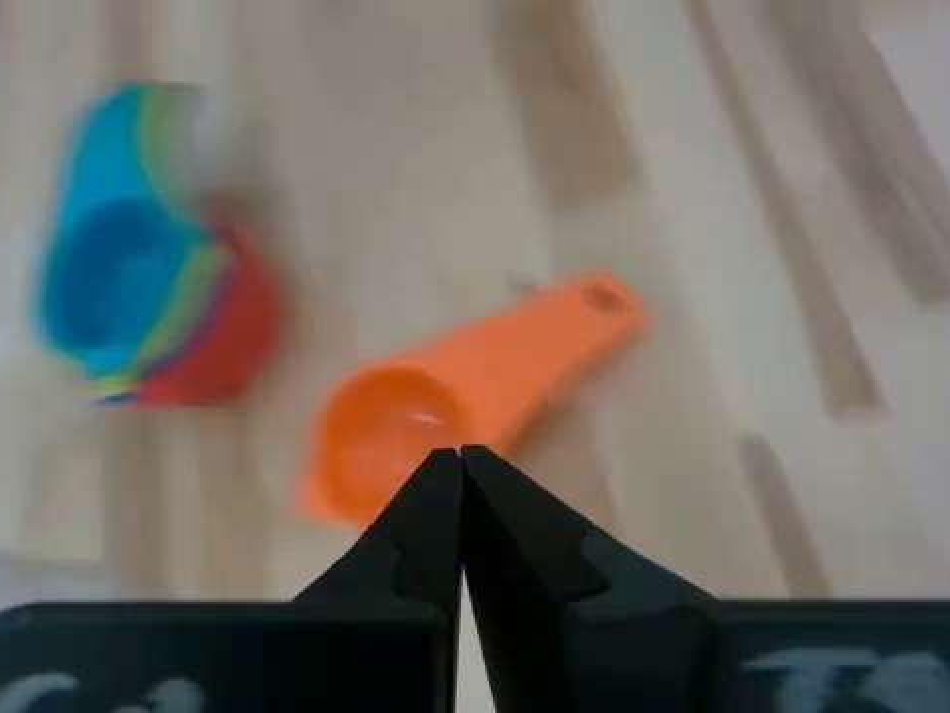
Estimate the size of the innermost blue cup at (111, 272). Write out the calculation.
Physical span ≈ 6.4 cm
Edges: (67, 353), (150, 203)
Span in the image = √((150 - 67)² + (353 - 203)²) = 171 px
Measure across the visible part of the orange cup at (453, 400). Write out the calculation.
Physical span ≈ 13.7 cm
Edges: (302, 481), (639, 302)
Span in the image = √((639 - 302)² + (481 - 302)²) = 382 px
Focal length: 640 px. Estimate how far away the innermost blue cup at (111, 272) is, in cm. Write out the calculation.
Distance = focal length × physical span / span in the image = 640 × 6.4 / 171 = 24.0 cm
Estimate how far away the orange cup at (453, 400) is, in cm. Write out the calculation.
Distance = focal length × physical span / span in the image = 640 × 13.7 / 382 = 23.0 cm
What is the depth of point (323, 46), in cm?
32.1
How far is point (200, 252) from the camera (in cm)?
22.6
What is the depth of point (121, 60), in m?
0.371
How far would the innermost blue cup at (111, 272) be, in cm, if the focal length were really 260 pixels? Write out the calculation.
Distance = focal length × physical span / span in the image = 260 × 6.4 / 171 = 9.7 cm
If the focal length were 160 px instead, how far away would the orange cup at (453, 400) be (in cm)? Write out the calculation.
Distance = focal length × physical span / span in the image = 160 × 13.7 / 382 = 5.7 cm
